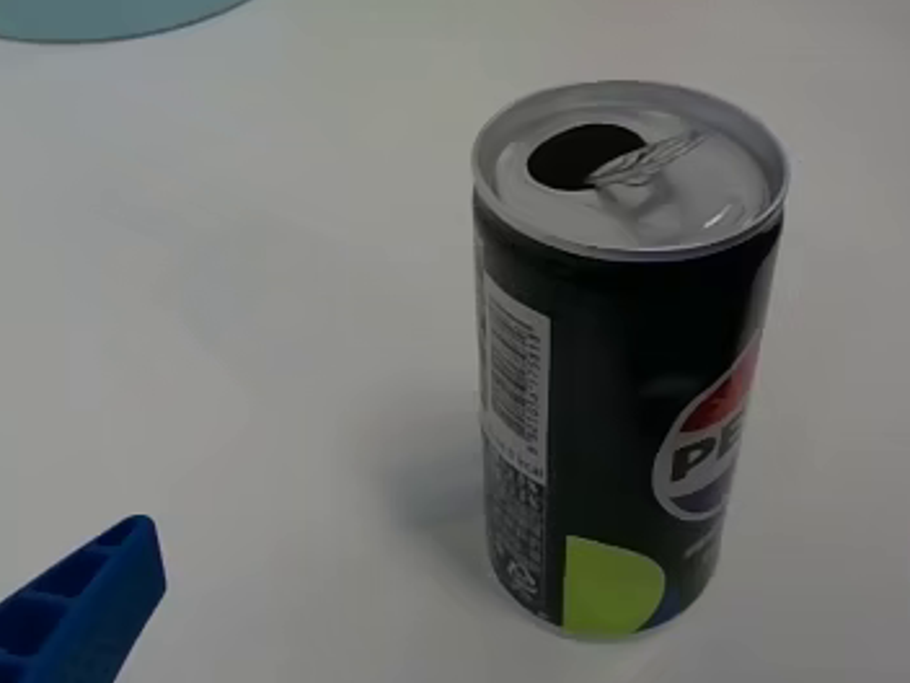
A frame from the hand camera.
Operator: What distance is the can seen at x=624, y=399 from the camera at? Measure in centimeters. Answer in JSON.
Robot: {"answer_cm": 16.9}
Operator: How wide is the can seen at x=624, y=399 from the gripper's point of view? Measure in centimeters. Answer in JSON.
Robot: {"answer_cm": 4.9}
